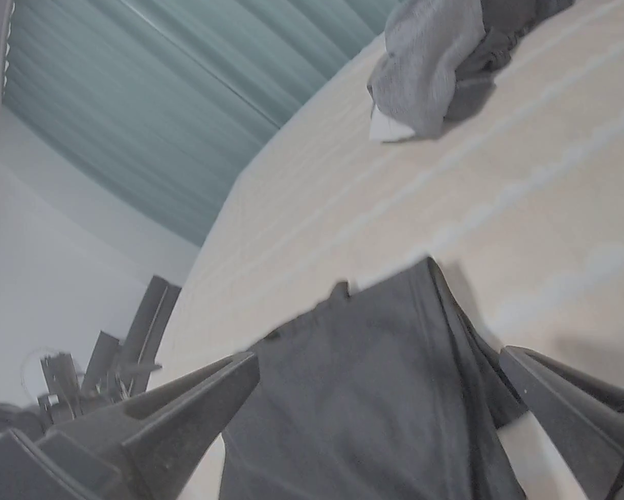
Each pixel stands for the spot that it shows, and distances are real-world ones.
As the crow flies, point <172, 95> to point <205, 125> is 0.293 m.
As the crow flies, point <222, 93> to point <499, 402> is 1.814 m.
As the crow flies, point <312, 463> to point <593, 167> is 0.276 m.
